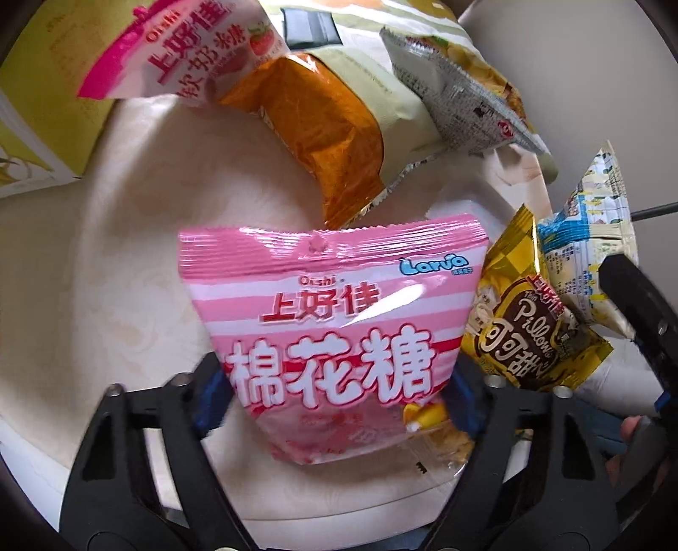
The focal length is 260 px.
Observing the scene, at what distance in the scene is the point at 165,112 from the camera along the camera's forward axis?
131 mm

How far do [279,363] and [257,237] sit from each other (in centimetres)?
4.2

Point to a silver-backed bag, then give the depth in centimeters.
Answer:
[458,98], 12.0 centimeters

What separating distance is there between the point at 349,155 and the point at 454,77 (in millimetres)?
86

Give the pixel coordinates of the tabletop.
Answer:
(106, 276)

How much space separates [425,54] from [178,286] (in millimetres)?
188

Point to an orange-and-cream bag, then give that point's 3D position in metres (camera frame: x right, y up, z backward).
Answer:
[331, 127], at (-0.004, 0.062, -0.110)

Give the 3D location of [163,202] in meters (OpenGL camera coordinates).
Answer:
(-0.100, 0.033, -0.122)

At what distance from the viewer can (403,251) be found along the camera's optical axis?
0.084 m

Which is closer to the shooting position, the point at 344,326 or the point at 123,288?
the point at 344,326

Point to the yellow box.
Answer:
[43,119]

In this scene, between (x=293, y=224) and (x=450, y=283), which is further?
(x=293, y=224)

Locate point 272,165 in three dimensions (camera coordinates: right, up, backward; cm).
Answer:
(-3.9, 5.6, -14.3)

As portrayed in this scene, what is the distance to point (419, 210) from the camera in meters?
0.157

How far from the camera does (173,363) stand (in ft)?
0.342

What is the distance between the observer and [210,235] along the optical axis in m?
0.083

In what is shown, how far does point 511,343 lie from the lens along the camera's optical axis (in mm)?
112

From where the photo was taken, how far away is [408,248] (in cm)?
8.5

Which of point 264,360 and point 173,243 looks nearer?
point 264,360

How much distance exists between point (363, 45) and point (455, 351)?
0.279 meters

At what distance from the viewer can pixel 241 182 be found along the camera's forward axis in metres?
0.136

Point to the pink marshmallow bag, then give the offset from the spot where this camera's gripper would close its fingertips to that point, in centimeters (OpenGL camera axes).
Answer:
[335, 339], offset (-0.1, 1.2, 5.8)

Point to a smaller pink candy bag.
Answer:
(191, 47)
